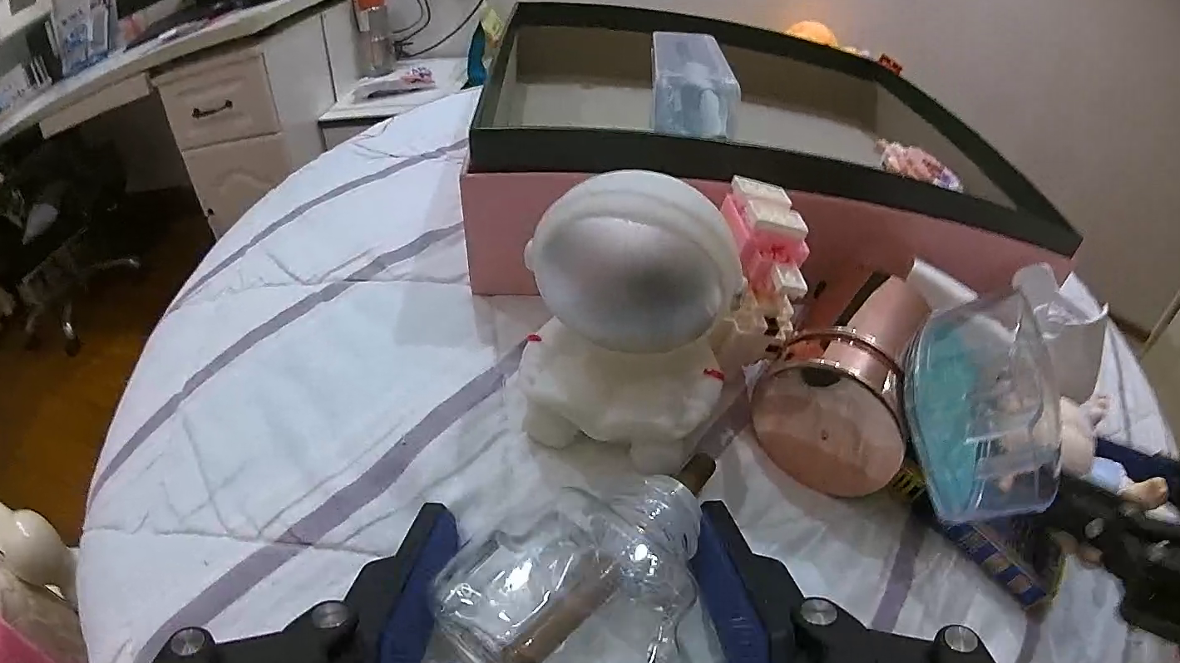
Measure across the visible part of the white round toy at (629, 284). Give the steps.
True size ≈ 6.3 cm
Opposite edges: (600, 440), (651, 173)
Size in the image = √((651 − 600)² + (440 − 173)²) = 272 px
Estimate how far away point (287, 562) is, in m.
0.11
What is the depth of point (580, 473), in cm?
12.9
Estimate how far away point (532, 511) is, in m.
0.12
